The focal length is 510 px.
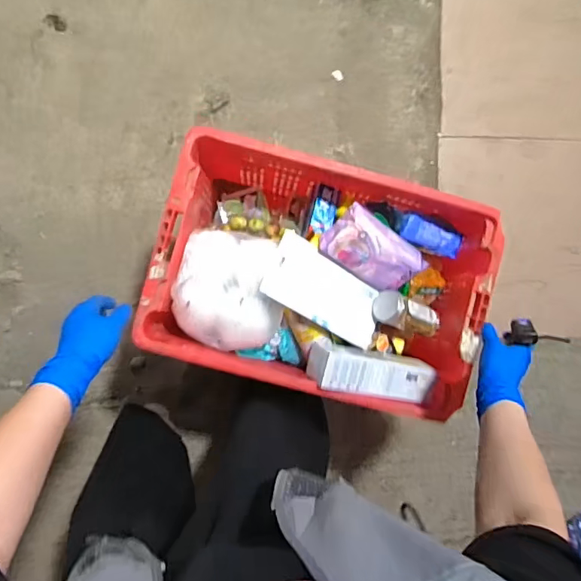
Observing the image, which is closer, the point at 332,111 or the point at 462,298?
the point at 462,298

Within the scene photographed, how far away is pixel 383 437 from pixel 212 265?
3.116 feet

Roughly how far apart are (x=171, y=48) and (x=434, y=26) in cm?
82.3

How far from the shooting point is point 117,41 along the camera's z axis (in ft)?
5.05

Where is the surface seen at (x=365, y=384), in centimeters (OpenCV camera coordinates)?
(13.6, 17.1, 92.6)

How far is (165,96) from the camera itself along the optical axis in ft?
5.09

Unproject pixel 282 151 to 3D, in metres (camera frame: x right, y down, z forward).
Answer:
(-0.014, -0.252, 0.929)

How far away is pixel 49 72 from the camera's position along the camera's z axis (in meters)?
1.52

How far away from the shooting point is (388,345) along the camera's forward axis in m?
1.05

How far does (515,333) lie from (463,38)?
1.20 m

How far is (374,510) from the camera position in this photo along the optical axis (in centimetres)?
44.2

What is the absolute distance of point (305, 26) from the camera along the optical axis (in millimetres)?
1564

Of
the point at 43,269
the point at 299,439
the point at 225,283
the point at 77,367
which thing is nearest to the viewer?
the point at 77,367

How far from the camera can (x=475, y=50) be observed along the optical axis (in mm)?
1609

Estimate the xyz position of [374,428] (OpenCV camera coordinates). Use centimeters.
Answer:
(26.5, 43.6, 161.4)

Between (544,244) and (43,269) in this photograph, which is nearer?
(43,269)

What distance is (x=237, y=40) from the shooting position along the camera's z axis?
5.127 ft

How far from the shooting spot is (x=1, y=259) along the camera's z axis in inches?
60.34

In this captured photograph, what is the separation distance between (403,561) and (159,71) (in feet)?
5.09

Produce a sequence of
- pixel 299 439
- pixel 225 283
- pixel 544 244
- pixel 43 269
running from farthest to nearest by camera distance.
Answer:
1. pixel 544 244
2. pixel 43 269
3. pixel 299 439
4. pixel 225 283

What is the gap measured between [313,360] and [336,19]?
115.4cm

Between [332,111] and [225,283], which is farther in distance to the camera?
[332,111]

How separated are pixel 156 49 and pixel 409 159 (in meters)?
0.85
